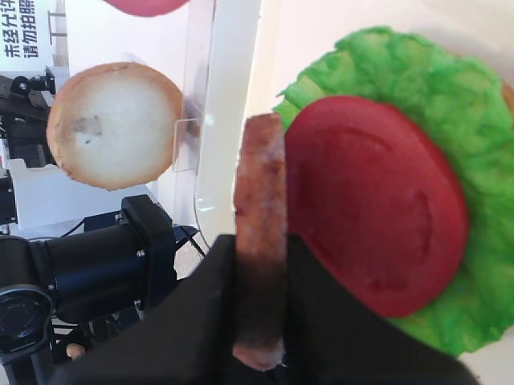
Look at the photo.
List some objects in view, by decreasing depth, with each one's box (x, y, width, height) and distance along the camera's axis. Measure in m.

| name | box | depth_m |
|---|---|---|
| bread bun | [47, 63, 135, 127] | 0.271 |
| red tomato slice | [286, 96, 182, 221] | 0.138 |
| green lettuce leaf | [275, 27, 239, 328] | 0.118 |

